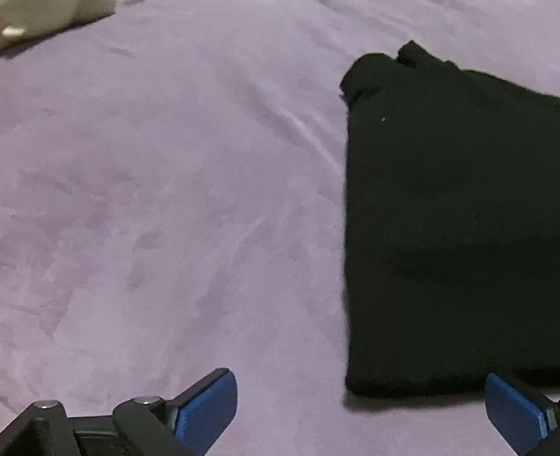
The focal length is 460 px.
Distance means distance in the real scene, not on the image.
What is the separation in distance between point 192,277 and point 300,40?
297 mm

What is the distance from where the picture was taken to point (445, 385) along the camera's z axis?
0.190 meters

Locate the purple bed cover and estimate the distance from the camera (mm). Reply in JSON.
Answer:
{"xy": [110, 201], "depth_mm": 335}

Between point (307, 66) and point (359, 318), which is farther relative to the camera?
point (307, 66)

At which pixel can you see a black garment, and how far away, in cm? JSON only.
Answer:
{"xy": [505, 237], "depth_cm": 21.8}

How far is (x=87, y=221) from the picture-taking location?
32.6 centimetres

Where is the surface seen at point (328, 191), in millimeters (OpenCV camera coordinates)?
(31, -23, 296)

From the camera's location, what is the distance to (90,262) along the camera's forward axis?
0.299 meters

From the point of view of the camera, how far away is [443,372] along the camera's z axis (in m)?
0.190

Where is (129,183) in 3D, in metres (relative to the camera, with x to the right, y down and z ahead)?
(-0.117, -0.035, 0.344)

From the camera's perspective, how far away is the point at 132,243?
0.303 metres

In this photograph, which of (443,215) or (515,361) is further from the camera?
(443,215)

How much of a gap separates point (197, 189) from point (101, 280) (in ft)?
0.300

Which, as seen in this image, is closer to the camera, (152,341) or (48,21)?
(152,341)

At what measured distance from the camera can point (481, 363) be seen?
18.8cm

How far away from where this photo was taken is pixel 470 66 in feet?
1.269

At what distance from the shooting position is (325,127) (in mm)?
347

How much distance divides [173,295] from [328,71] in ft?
0.826

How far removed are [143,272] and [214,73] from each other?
23.5 centimetres
